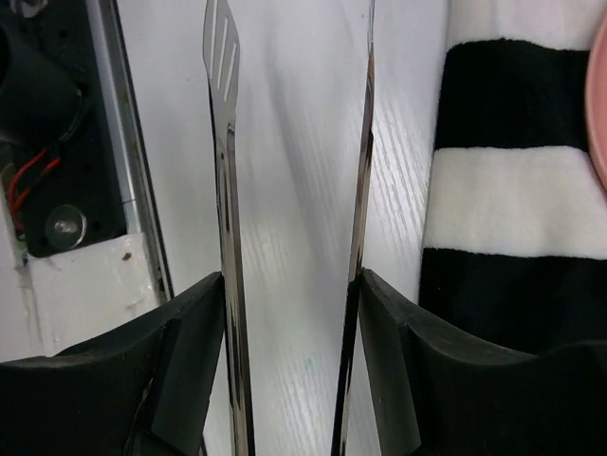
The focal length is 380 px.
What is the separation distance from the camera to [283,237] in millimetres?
230

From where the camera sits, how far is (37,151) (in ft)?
0.821

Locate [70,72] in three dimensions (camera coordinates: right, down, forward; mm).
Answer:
(-155, -104, 244)

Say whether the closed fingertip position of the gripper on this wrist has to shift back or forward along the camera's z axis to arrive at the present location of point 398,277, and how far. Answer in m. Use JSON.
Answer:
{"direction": "forward", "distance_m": 0.066}

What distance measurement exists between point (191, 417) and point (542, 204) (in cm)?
19.4

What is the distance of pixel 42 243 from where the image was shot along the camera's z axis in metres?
0.252

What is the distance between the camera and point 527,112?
0.654ft

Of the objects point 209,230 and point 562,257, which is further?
point 209,230

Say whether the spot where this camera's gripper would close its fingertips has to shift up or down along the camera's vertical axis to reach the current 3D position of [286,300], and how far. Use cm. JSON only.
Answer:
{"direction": "down", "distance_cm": 2.3}

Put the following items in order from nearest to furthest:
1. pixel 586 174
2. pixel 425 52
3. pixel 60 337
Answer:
pixel 586 174 < pixel 425 52 < pixel 60 337

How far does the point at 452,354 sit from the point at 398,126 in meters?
0.180

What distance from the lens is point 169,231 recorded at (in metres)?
0.244

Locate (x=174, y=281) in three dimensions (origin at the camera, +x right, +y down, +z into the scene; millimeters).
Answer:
(-84, 33, 240)

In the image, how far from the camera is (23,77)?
0.203 m

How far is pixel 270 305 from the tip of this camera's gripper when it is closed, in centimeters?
8.4

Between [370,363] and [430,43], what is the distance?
0.193 metres

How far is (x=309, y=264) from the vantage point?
22.5cm

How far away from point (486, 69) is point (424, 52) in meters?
0.038

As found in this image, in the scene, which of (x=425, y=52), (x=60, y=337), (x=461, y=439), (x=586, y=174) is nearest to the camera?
(x=461, y=439)

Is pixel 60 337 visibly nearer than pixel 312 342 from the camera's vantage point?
No

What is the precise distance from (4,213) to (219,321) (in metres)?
0.228

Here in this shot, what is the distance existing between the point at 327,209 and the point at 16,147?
213mm

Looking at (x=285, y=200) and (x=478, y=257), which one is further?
(x=285, y=200)

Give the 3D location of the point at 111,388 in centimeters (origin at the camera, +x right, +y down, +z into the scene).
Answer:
(-3.2, 2.6, 6.2)

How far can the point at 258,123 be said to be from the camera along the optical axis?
0.239 meters

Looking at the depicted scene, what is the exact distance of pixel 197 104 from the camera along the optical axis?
0.814ft

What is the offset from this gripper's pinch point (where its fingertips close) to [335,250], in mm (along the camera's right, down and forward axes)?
(23, -8, 74)
